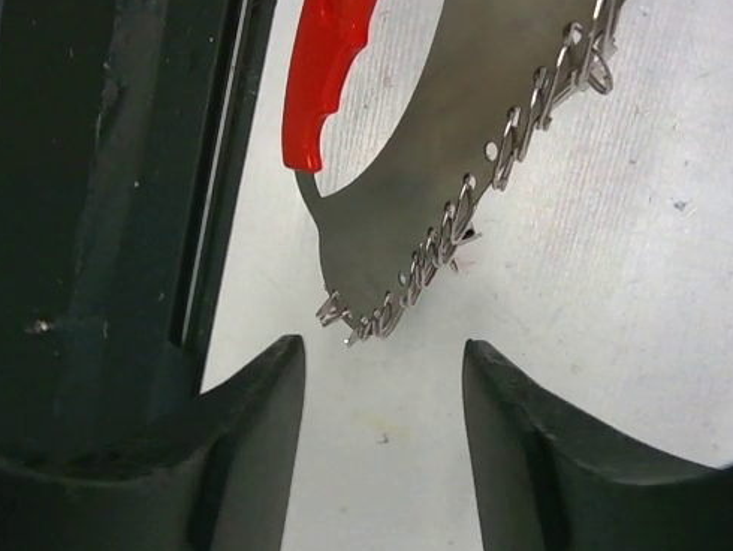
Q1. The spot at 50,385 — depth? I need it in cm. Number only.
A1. 35.1

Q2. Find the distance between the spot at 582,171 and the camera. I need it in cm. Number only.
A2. 28.5

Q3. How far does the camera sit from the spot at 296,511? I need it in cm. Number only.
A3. 32.7

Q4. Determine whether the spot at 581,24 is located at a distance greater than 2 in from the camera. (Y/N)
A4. Y

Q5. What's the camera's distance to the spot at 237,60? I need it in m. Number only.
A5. 0.320

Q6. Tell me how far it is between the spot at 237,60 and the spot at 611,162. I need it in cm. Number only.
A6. 20.2

